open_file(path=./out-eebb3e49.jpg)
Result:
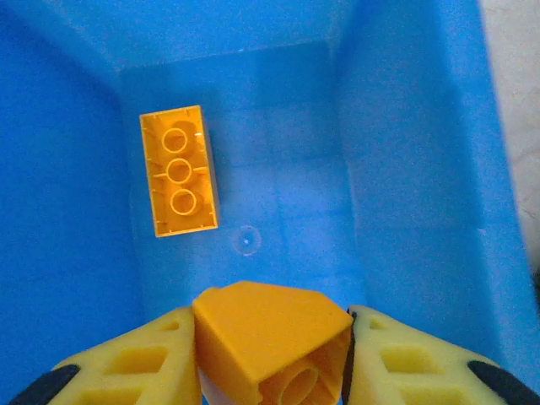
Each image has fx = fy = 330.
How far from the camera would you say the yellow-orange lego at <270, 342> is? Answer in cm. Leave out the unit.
7.4

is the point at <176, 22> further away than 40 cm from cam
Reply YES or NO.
NO

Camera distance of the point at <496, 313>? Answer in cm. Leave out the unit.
7.9

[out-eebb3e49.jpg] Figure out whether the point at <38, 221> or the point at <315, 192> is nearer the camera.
point at <38, 221>

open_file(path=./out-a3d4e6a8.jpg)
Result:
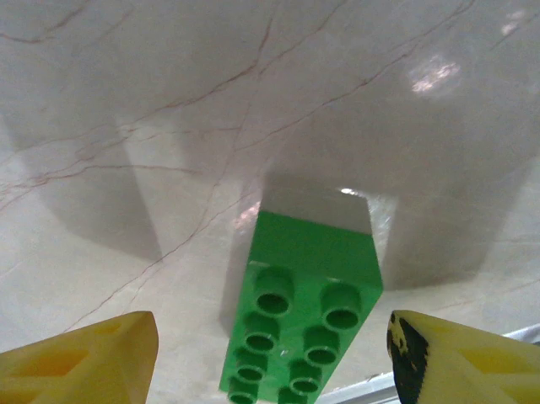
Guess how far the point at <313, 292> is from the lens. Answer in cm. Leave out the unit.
7.7

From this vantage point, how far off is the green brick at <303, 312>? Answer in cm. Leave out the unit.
8.1

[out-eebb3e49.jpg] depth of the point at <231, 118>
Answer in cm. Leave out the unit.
19.3

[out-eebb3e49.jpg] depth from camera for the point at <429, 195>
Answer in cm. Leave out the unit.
10.3

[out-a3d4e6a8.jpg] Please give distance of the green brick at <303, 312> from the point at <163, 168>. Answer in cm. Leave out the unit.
5.0

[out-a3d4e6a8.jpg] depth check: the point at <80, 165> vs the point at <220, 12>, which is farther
point at <80, 165>

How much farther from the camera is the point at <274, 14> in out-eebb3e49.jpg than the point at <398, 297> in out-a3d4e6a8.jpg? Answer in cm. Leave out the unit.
6.2

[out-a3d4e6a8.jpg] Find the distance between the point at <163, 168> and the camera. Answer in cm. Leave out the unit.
8.5

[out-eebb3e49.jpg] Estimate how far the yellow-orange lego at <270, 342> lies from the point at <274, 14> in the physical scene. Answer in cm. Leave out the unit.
15.4

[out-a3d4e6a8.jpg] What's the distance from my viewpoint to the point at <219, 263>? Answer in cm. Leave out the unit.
10.2

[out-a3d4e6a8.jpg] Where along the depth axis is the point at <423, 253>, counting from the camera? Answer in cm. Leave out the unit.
9.1

